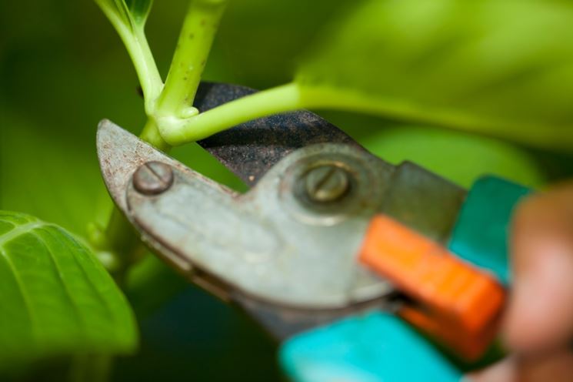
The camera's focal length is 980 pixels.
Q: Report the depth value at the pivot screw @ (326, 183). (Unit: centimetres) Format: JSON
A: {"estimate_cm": 21.8}
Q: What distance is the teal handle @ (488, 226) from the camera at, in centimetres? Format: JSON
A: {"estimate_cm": 20.5}
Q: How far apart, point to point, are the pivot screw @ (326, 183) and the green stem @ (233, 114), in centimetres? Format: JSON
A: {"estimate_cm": 2.6}
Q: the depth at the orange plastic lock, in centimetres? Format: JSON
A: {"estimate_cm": 19.3}
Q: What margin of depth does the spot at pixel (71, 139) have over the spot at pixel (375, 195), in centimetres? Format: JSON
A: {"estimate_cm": 10.0}
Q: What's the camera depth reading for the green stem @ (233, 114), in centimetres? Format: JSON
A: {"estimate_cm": 21.7}
